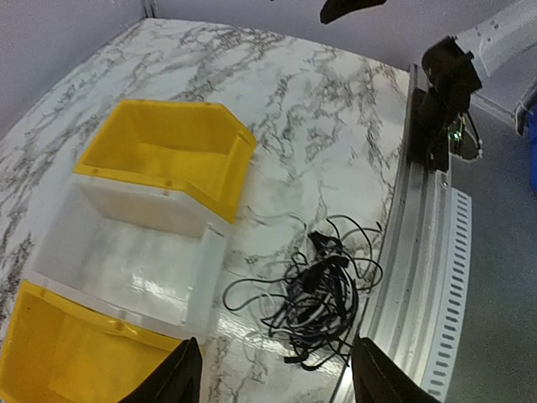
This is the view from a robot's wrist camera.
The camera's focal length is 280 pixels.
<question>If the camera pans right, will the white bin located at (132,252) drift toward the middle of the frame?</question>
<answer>no</answer>
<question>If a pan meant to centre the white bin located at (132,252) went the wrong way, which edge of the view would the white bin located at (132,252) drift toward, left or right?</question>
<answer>left</answer>
